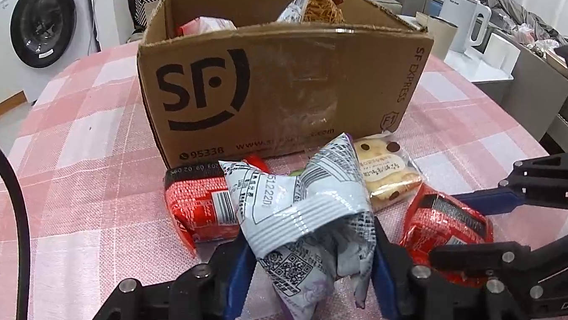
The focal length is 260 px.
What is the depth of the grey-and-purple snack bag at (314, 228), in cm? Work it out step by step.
True span ≈ 4.6 cm
Edges: (250, 248), (372, 211)
Span in pixels = √((372 - 250)² + (248 - 211)²) = 127 px
Distance from the camera = focal length · true span / span in pixels = 260 · 4.6 / 127 = 9.4 cm
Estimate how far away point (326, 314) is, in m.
0.141
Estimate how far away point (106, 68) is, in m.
0.342
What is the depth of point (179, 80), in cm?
14.4
